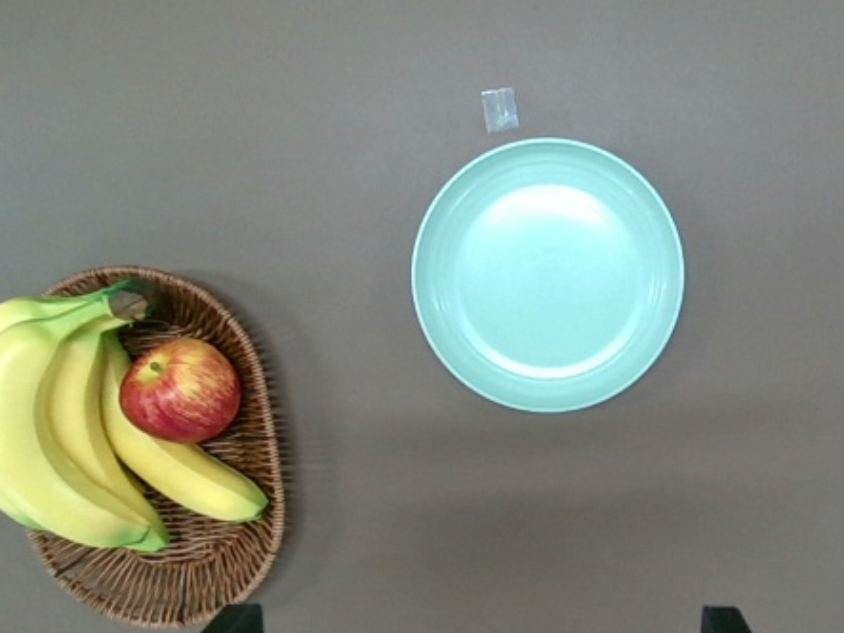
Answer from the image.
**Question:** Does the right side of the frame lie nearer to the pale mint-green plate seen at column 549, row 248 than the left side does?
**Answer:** Yes.

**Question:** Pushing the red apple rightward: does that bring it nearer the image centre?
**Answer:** Yes.

